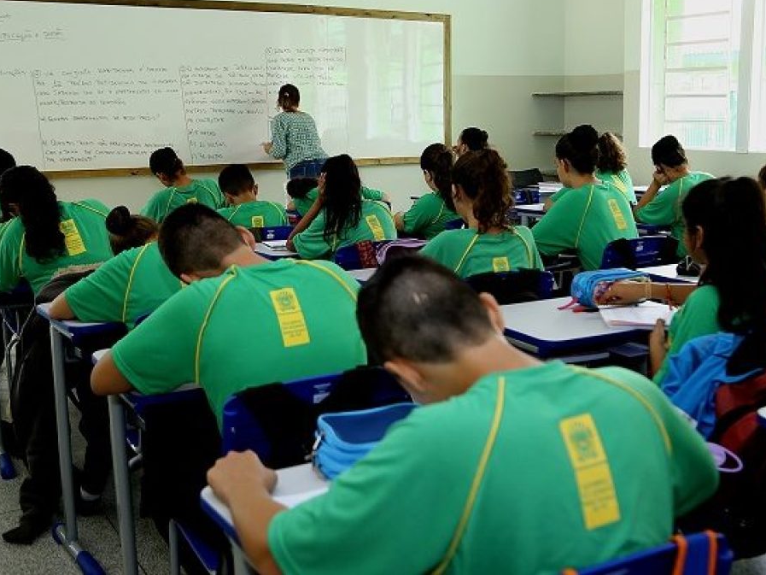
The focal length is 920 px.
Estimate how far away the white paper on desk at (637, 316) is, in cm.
287.5
